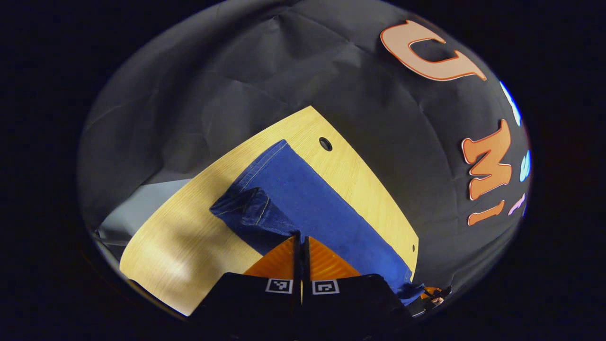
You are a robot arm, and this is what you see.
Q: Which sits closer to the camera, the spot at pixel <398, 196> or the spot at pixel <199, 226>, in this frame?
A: The spot at pixel <199, 226>
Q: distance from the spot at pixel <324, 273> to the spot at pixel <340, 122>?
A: About 24 in
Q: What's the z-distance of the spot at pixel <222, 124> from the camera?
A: About 22 in
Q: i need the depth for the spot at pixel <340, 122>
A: About 23 in
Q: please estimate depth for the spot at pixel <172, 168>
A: About 25 in
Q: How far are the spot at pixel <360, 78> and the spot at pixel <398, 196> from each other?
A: About 25 in
